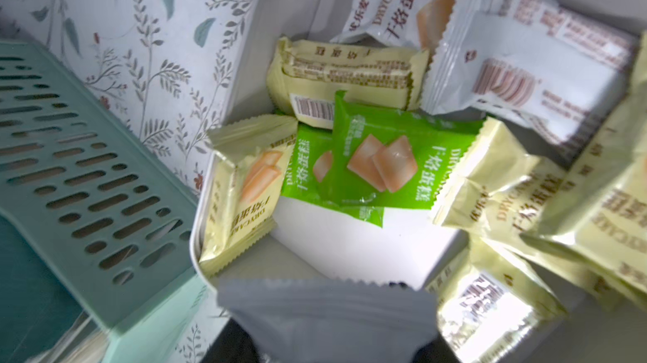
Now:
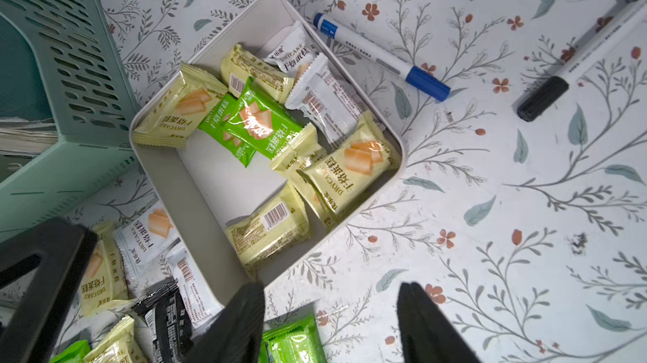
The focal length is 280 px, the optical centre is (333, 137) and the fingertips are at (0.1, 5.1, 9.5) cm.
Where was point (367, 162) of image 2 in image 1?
out of view
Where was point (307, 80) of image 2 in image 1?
[460, 37]
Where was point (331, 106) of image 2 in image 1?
[550, 71]
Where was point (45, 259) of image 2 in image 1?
out of view
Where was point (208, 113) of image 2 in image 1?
[285, 172]
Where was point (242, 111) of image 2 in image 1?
[353, 160]
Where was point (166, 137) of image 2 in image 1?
[246, 237]
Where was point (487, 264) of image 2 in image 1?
out of view
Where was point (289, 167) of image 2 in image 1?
[480, 217]
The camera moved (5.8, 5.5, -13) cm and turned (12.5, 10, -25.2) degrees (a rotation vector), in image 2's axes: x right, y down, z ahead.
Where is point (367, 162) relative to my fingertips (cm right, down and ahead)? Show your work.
Match in image 1: out of view, so can't triangulate
Estimated depth ≈ 22.7 cm
Right of the camera = (x − centre x) × depth / focal length = (367 − 333) × 22.7 / 280 = 2.8 cm
Down from the camera = (y − centre y) × depth / focal length = (162 − 137) × 22.7 / 280 = 2.0 cm
Offset = (right, down, depth) − fingertips = (2.8, 2.0, 22.7) − (0.1, 5.1, 9.5) = (2.7, -3.1, 13.2) cm
Between the fingers? no
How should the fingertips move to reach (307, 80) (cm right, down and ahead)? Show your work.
Match in image 1: (460, 37)
Lens distortion: small
Without the rotation = (460, 37) rotated by (-12.5, -10, 25.2) degrees = (418, 151)
Parallax in x = 418 − 307 = 111 px
Pixels from centre = 418 − 333 = 85 px
Depth = (focal length × move right − pixels from centre × move ahead) / parallax = (280 × 5.8 − 85 × (-13)) / 111 = (1624 − (-1105)) / 111 = 2729 / 111 = 24.6 cm
Right of the camera ≈ -2.3 cm
Down from the camera ≈ -4.7 cm
Offset = (right, down, depth) − fingertips = (-2.3, -4.7, 24.6) − (0.1, 5.1, 9.5) = (-2.4, -9.8, 15.1) cm
Between the fingers? no
